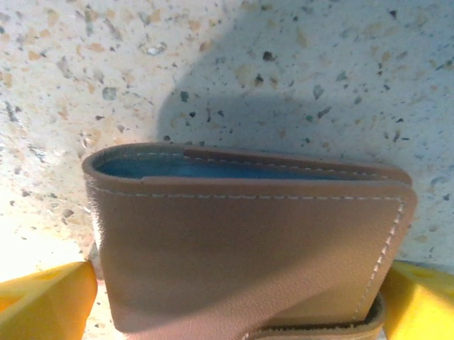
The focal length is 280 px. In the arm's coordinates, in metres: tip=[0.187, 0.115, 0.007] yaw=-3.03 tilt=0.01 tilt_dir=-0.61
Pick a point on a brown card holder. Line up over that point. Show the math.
Brown card holder: pixel (225, 244)
Spot straight below the gripper: (232, 275)
Offset right in the picture ~ -0.002 m
Offset up in the picture ~ 0.029 m
Picture right, in the arm's axes = (cos(yaw), sin(yaw)) = (cos(-3.03), sin(-3.03)) = (-0.994, -0.111)
Picture up, in the arm's axes = (-sin(yaw), cos(yaw)) = (0.111, -0.994)
Move = offset right * picture right + offset up * picture up = -0.002 * (-0.994, -0.111) + 0.029 * (0.111, -0.994) = (0.005, -0.029) m
Target = tip + move = (0.187, 0.115) + (0.005, -0.029) = (0.192, 0.086) m
Length of the move = sqrt(0.005**2 + (-0.029)**2) = 0.029 m
Already lined up (within 0.02 m)? 0.029 >= 0.02, so no
